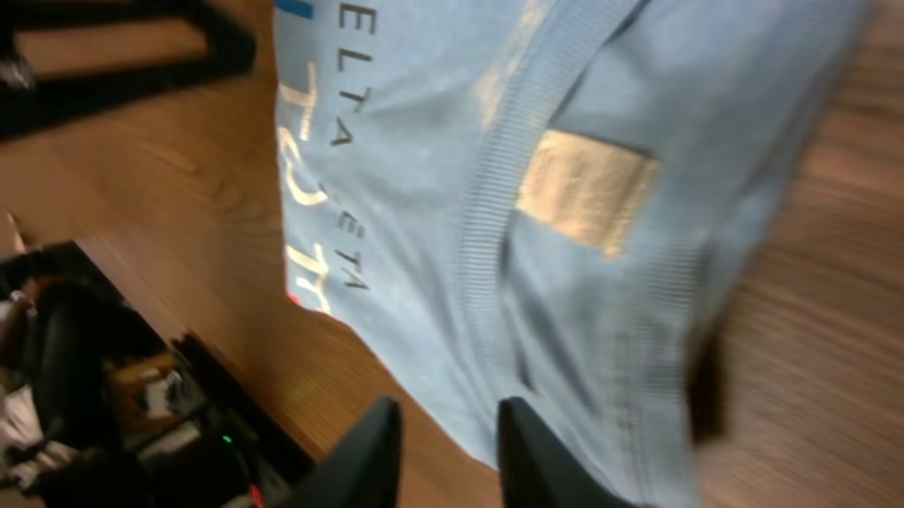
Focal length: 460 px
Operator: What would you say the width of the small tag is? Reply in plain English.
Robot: Width-wise, the small tag comes in at 33 millimetres.
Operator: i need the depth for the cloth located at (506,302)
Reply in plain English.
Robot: Seen from the camera, the cloth located at (506,302) lies at a depth of 155 millimetres.
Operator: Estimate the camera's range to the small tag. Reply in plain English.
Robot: The camera is separated from the small tag by 128 millimetres.
